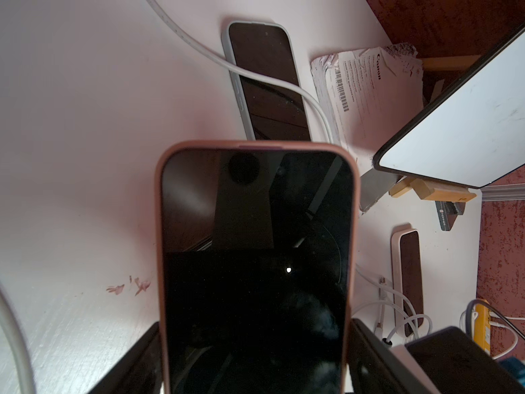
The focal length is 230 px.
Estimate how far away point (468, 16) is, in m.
0.343
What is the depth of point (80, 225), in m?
0.135
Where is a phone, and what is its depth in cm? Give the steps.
Position in the image: (257, 209)
Edges: (158, 273), (352, 273)
Apparent size = 352 - 158 = 194 px
Real size ≈ 6.9 cm
Depth = focal length * real size / apparent size = 230 * 6.9 / 194 = 8.2 cm
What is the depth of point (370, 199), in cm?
30.1
